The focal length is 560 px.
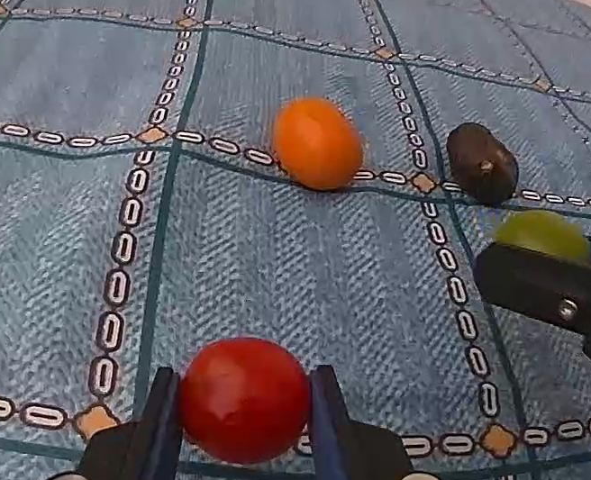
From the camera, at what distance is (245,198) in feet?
0.727

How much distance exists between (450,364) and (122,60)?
22.3 centimetres

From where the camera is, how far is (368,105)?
297 millimetres

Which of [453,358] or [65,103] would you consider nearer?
[453,358]

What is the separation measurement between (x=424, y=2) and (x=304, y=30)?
0.156m

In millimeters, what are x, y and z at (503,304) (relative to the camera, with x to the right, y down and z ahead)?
(63, 19, 158)

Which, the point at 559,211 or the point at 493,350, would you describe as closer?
the point at 493,350

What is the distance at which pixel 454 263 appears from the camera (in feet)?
0.730

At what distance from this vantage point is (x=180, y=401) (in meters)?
0.110

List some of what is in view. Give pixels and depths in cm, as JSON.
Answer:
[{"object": "small red tomato", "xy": [244, 400], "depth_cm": 10.8}]

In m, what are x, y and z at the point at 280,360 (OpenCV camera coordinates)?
(-0.003, 0.025, 0.115)

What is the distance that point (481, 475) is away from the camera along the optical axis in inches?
6.26

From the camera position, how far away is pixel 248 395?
0.108m

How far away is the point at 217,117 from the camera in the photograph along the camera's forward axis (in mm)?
252

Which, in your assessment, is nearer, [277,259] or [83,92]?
[277,259]

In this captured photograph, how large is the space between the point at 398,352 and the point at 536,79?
0.917 feet

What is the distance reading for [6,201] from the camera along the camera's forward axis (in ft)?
0.632

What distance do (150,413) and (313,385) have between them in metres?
0.035
